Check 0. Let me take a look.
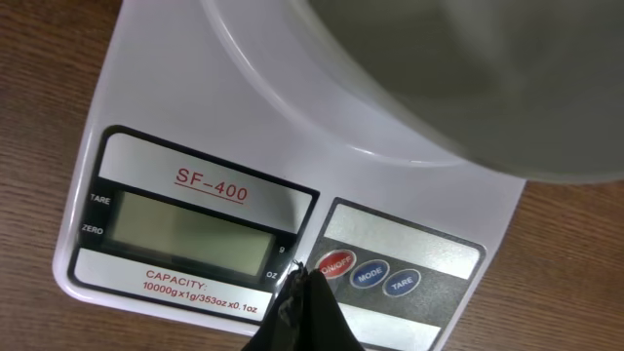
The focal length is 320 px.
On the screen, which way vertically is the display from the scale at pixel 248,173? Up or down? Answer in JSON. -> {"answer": "down"}
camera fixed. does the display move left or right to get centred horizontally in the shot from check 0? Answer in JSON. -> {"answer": "right"}
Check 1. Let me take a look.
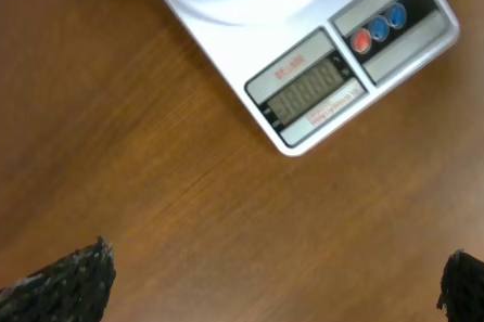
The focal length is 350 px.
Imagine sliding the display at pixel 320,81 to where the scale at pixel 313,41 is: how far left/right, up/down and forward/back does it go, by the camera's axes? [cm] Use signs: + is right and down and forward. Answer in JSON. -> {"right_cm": -0.5, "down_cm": -2.7, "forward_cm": -0.4}
